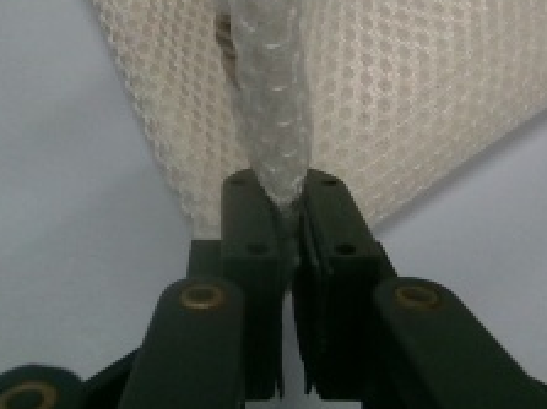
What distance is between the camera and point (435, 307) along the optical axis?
0.232ft

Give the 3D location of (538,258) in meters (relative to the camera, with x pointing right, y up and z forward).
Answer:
(0.067, -0.014, 0.142)

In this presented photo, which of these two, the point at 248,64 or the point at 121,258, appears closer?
the point at 248,64

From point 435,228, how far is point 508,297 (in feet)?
0.08

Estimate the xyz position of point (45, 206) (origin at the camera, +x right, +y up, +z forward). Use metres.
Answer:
(-0.050, -0.001, 0.114)

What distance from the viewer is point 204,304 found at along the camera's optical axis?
68mm

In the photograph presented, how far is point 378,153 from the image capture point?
111 mm

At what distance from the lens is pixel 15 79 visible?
0.394 feet

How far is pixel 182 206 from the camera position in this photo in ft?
0.34

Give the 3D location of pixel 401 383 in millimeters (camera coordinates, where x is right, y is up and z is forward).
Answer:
(15, -21, 64)

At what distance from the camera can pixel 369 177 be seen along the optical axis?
0.11 metres

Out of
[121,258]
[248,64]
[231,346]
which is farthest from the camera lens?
[121,258]

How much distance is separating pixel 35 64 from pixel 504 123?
4.38 inches

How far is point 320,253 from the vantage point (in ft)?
0.26

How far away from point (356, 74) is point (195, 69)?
3.5cm

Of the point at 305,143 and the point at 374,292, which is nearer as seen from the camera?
the point at 374,292

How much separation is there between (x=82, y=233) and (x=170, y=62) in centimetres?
4.2

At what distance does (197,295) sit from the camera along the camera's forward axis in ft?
0.23

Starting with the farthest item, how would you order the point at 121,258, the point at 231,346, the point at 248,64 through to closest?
the point at 121,258, the point at 248,64, the point at 231,346

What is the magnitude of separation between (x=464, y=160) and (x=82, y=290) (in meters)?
0.09

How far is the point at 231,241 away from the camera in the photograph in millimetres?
80

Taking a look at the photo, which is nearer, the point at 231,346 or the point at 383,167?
the point at 231,346

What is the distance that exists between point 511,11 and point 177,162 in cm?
8.5
